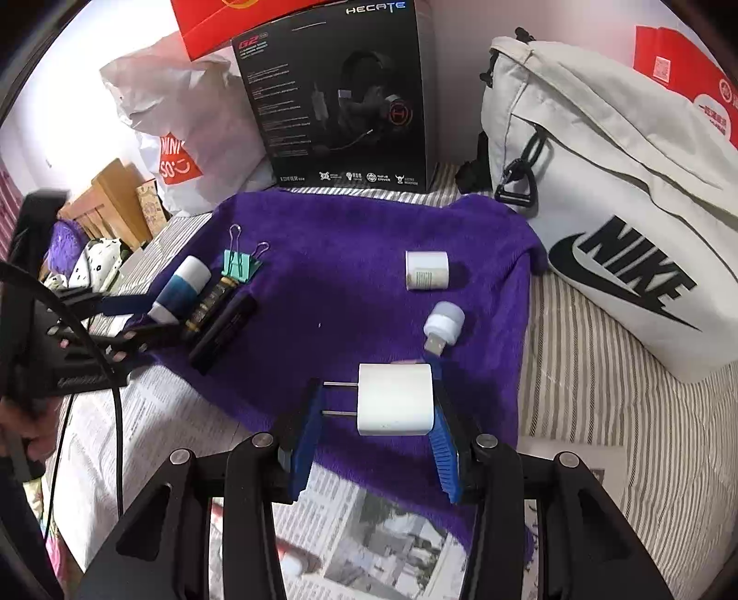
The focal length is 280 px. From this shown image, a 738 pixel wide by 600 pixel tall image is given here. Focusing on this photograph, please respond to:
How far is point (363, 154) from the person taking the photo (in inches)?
11.18

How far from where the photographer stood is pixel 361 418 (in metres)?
0.096

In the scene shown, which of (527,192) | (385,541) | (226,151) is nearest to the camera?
(385,541)

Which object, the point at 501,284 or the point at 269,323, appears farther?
the point at 269,323

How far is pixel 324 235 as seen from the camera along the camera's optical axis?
26.9 cm

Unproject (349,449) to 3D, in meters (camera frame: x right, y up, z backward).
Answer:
(-0.015, -0.082, -0.158)

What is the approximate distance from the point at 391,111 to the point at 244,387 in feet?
0.926

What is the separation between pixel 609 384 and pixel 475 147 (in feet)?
1.044

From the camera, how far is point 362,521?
0.136m

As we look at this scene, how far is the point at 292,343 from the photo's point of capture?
0.679 feet

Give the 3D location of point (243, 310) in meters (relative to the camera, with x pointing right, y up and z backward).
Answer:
(-0.108, 0.003, -0.216)

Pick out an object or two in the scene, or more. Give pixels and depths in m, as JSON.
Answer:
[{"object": "white charger", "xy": [395, 399], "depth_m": 0.098}]

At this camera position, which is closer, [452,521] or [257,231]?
[452,521]

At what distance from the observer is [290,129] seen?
27.4cm

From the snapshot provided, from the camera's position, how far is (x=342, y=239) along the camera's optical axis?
263mm

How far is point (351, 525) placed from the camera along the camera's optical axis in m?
0.135

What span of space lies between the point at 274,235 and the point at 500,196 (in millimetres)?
227

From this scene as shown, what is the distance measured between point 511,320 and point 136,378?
343 millimetres
